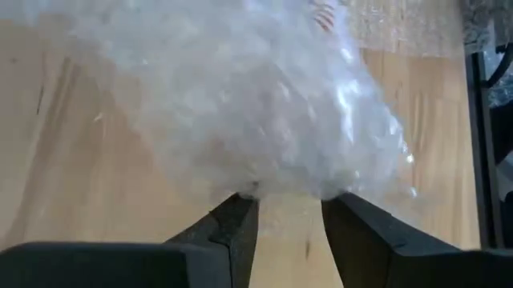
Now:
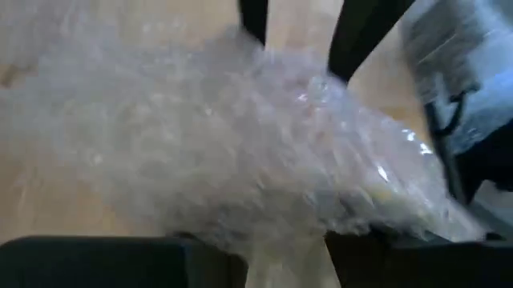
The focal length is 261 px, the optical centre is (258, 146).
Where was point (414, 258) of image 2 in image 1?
on the gripper
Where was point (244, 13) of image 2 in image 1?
moved
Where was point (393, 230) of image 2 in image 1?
on the gripper
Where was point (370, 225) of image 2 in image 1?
on the gripper
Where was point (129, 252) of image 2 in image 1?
on the gripper
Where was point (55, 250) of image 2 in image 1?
on the gripper
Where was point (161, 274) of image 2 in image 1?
on the gripper
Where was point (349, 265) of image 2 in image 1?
on the gripper
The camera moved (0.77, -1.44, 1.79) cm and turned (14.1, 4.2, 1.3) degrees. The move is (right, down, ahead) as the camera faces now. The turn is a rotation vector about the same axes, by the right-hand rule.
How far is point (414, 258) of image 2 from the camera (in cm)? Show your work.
Match in image 1: it moves with the camera, so can't triangulate
Estimated depth ≈ 4.8 cm
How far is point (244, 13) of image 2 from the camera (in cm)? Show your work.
Match in image 1: it moved, so can't triangulate
Estimated depth ≈ 10.2 cm
